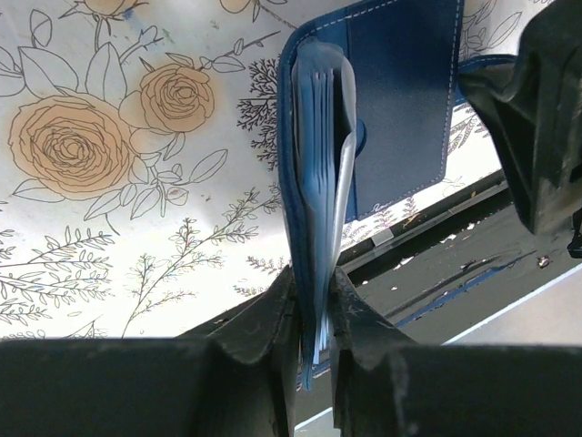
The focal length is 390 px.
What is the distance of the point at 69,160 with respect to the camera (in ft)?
0.49

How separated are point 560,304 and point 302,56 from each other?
15.02 inches

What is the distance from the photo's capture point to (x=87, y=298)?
187 millimetres

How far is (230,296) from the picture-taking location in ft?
0.71

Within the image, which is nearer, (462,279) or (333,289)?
(333,289)

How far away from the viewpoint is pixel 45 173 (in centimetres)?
15.0

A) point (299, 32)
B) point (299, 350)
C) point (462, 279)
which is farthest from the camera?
point (462, 279)

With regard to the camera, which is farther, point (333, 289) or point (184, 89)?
point (184, 89)

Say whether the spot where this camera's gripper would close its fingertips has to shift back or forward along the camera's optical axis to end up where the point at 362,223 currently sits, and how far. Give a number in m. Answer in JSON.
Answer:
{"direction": "forward", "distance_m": 0.069}

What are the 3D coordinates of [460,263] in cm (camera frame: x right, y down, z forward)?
(12.1, 3.2, 27.0)

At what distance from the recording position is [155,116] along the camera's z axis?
15.1cm

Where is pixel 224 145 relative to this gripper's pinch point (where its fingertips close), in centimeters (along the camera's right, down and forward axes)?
(-3.6, -5.1, 1.7)

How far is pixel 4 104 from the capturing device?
5.30 inches

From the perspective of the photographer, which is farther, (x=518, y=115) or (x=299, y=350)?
(x=518, y=115)

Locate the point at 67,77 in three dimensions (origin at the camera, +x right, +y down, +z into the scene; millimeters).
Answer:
(-74, -47, 136)

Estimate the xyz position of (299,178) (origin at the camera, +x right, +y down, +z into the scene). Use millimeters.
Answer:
(3, -12, 117)

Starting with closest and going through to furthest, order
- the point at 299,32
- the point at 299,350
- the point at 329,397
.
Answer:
the point at 299,350 → the point at 299,32 → the point at 329,397

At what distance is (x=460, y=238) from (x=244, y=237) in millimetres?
148

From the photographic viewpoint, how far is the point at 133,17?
0.13 meters

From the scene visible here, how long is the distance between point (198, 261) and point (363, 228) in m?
0.09

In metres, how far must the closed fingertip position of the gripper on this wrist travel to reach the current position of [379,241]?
0.10

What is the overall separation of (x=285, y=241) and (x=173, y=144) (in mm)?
77

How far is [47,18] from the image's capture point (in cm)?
12.6

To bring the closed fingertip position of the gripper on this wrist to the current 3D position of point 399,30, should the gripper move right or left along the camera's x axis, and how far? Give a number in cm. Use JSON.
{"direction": "right", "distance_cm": 3.4}

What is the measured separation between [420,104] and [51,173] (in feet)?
0.51

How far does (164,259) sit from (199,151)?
0.187 ft

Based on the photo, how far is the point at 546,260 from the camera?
294 mm
